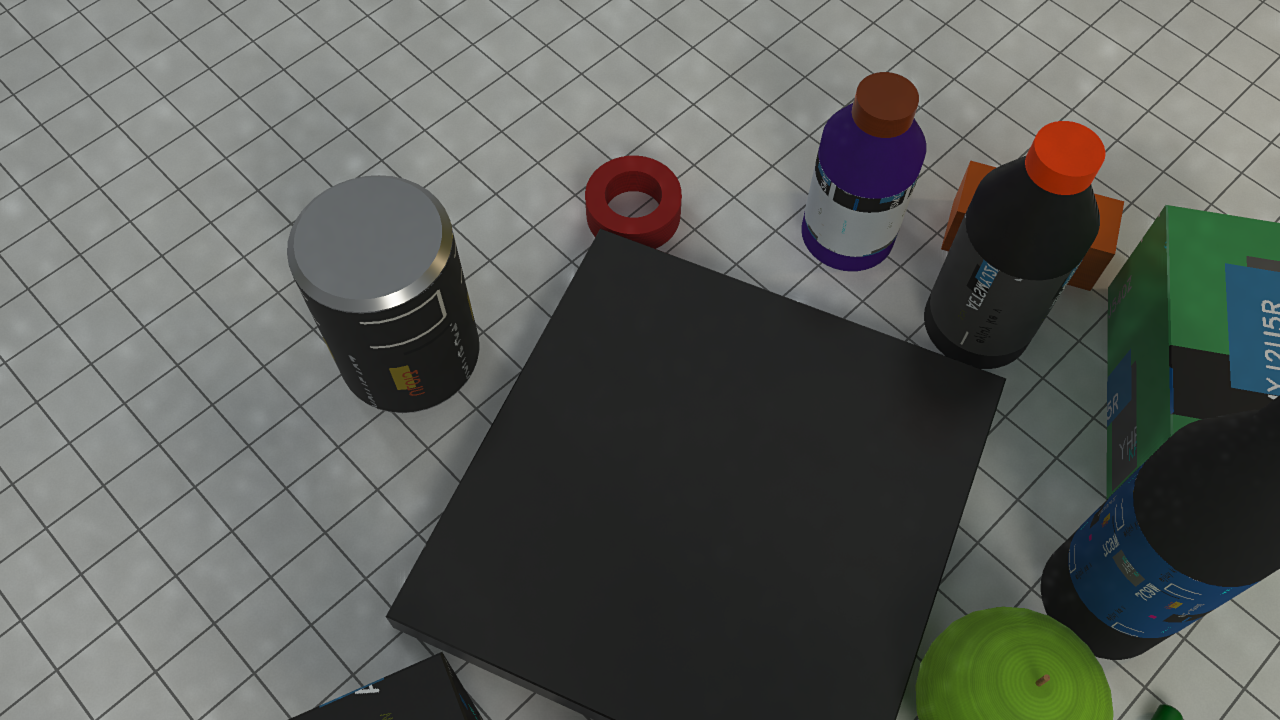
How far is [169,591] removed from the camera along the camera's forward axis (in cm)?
54.4

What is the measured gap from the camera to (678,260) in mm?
609

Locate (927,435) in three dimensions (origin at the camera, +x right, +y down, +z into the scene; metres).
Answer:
(0.142, 0.037, 0.562)

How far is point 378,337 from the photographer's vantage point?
1.688 ft

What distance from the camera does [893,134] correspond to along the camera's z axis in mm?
546

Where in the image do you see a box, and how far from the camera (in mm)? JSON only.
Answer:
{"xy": [705, 504], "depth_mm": 544}

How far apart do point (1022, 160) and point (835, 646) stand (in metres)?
0.233

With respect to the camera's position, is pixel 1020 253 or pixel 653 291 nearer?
pixel 1020 253

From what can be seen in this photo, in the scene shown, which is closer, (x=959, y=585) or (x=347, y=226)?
(x=347, y=226)

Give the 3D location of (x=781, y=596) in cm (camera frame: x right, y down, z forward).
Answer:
(6.5, 10.9, 52.3)

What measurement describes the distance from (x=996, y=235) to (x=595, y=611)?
250 mm

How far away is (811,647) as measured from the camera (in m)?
0.512

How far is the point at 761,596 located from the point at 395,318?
0.208m

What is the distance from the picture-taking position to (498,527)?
538 millimetres

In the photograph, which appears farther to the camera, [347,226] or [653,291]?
[653,291]

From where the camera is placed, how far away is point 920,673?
49.0cm

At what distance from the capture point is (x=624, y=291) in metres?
0.600

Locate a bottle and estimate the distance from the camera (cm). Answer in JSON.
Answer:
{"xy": [1017, 248], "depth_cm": 51.1}

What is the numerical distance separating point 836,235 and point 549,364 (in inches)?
6.61
